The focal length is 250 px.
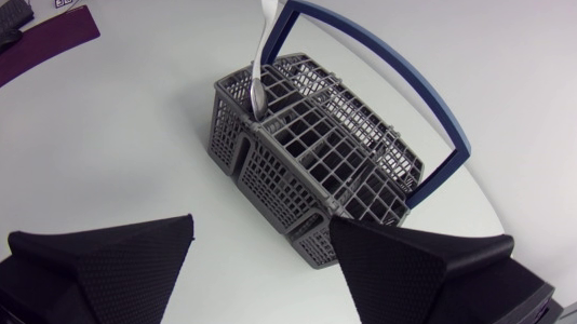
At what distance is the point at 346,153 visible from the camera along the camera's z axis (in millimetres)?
235

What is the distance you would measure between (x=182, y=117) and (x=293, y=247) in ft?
0.781

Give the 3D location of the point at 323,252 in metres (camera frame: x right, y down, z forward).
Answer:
(0.039, 0.097, 0.251)

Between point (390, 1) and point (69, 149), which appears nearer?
point (69, 149)

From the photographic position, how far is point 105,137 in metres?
0.266

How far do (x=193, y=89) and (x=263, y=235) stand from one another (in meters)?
0.255

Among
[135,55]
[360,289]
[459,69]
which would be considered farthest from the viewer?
[459,69]

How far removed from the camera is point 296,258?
0.923 ft

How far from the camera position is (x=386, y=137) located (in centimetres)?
27.0

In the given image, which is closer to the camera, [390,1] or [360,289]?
[360,289]

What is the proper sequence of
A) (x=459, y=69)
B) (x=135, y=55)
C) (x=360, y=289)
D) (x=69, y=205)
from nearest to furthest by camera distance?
1. (x=360, y=289)
2. (x=69, y=205)
3. (x=135, y=55)
4. (x=459, y=69)

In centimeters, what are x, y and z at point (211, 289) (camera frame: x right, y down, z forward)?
(-7.9, 13.8, 22.7)

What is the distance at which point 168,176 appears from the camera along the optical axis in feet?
0.906

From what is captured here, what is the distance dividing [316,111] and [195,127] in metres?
0.178

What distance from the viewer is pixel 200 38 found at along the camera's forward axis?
0.449m

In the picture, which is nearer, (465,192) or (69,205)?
(69,205)

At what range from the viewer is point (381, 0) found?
1.691 ft

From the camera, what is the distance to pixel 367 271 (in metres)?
0.076

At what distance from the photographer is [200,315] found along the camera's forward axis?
0.680 feet

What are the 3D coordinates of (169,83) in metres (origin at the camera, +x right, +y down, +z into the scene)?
(-0.193, -0.129, 0.354)

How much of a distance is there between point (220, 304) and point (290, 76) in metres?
0.262

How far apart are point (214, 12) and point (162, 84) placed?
32.3 centimetres

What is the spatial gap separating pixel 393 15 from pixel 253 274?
2.159ft
